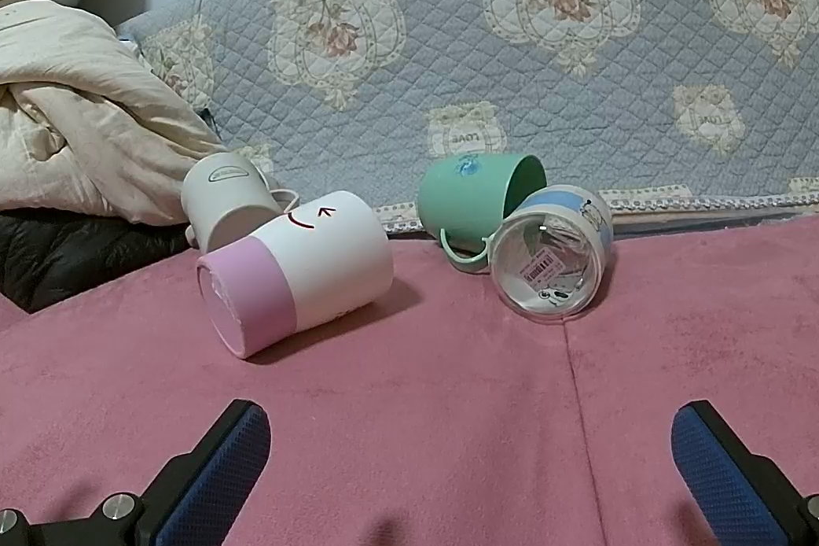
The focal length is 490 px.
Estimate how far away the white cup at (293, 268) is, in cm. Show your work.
Actual span ≈ 6.8 cm
Edge pixels: (271, 219), (319, 324)
Apparent span = sqrt((319 - 271)^2 + (324 - 219)^2) = 115 px
Distance = focal length * actual span / apparent span = 490 * 6.8 / 115 = 29.0 cm
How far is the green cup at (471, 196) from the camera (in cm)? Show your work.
Actual span ≈ 8.9 cm
Edge pixels: (439, 241), (503, 154)
Apparent span = sqrt((503 - 439)^2 + (241 - 154)^2) = 108 px
Distance = focal length * actual span / apparent span = 490 * 8.9 / 108 = 40.4 cm
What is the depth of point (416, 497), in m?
0.175
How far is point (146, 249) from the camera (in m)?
0.411
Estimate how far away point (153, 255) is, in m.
0.418
